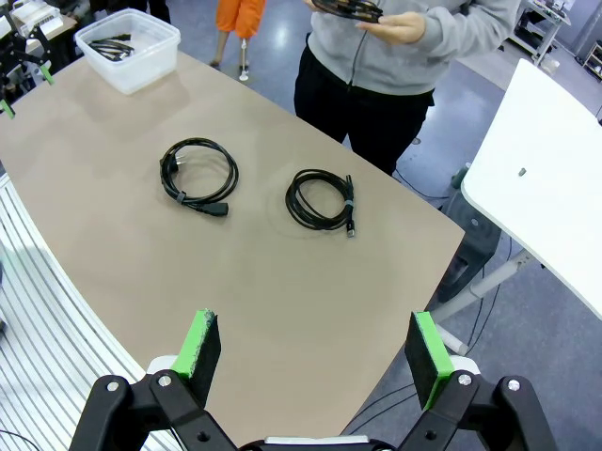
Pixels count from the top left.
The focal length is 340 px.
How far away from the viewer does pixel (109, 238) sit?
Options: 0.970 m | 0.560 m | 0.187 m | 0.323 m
0.560 m
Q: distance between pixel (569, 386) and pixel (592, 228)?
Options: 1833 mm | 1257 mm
1257 mm
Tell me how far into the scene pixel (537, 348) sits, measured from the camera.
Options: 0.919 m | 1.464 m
1.464 m
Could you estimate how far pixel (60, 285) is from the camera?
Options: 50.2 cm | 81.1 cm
50.2 cm
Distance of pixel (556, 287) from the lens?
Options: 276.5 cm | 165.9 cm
165.9 cm
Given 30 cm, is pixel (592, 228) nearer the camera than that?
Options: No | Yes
No
